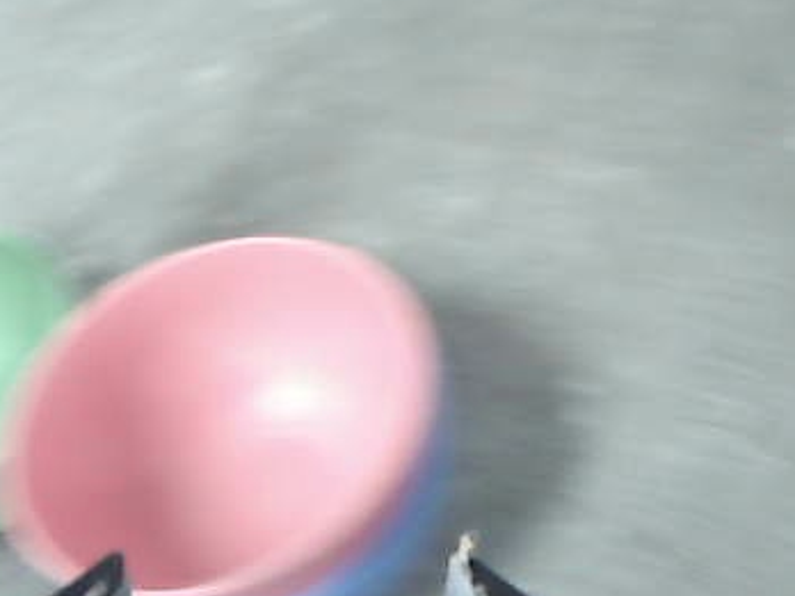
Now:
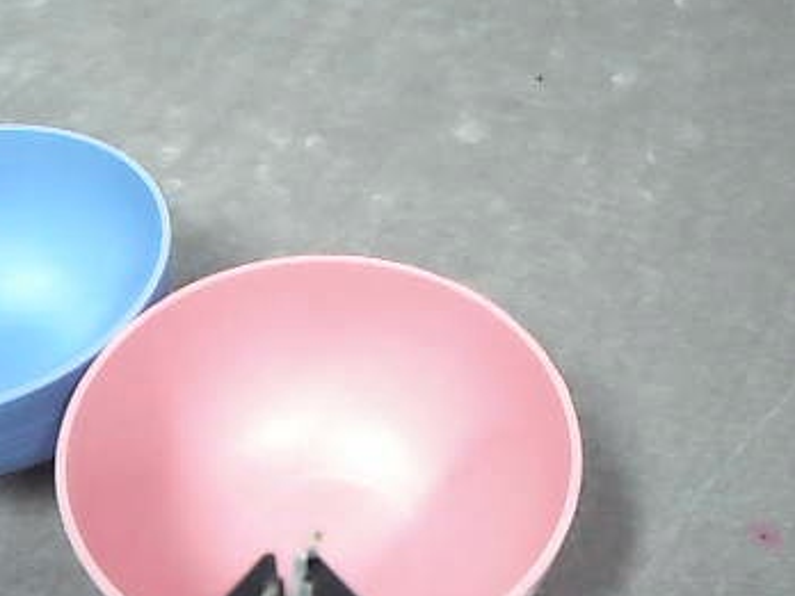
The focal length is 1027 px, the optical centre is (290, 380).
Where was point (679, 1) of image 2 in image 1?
out of view
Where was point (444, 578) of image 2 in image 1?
out of view
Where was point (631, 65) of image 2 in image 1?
out of view
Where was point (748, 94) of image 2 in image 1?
out of view
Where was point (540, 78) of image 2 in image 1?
out of view
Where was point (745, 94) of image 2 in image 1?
out of view
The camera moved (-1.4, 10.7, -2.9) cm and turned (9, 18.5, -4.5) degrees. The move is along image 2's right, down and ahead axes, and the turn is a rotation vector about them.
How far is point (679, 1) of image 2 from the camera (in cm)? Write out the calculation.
Match in image 1: out of view, so can't triangulate
Depth by eye ≈ 56.4 cm
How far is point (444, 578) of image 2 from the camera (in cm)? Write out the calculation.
Match in image 1: out of view, so can't triangulate
Depth by eye ≈ 32.5 cm
